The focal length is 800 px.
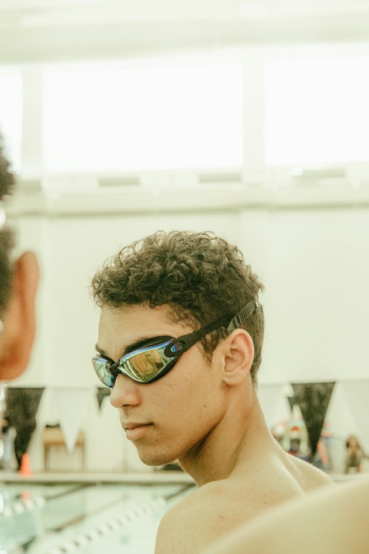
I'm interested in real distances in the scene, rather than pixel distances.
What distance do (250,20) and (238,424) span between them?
9940 mm

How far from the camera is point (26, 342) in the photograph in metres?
0.60

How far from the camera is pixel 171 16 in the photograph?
1048 cm

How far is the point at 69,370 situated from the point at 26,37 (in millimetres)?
4889

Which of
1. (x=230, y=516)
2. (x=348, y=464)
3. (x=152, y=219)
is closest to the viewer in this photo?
(x=230, y=516)

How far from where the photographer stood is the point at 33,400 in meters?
7.08

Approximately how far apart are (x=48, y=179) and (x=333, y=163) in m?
4.05

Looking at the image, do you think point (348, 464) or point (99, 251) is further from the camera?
point (99, 251)

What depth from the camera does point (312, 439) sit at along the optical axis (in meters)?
6.32

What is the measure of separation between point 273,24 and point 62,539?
23.8 ft

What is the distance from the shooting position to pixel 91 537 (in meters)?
7.32

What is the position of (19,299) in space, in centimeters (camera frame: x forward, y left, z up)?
(61, 13, -2)

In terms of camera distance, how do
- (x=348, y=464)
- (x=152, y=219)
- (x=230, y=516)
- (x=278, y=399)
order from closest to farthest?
(x=230, y=516) < (x=278, y=399) < (x=348, y=464) < (x=152, y=219)

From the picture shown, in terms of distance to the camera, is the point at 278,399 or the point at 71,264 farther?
the point at 71,264

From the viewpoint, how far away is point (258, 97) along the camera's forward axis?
11160 mm

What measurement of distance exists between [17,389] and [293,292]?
509cm

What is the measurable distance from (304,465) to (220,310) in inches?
15.8

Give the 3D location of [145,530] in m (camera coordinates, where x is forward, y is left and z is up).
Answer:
(8.00, 0.40, -2.56)

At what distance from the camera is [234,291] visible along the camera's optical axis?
1848 mm

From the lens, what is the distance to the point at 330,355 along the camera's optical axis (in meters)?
11.1

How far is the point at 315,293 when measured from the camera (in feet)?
36.9

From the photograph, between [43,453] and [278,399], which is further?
[43,453]

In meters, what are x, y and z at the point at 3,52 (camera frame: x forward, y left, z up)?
(11.77, 2.63, 3.26)
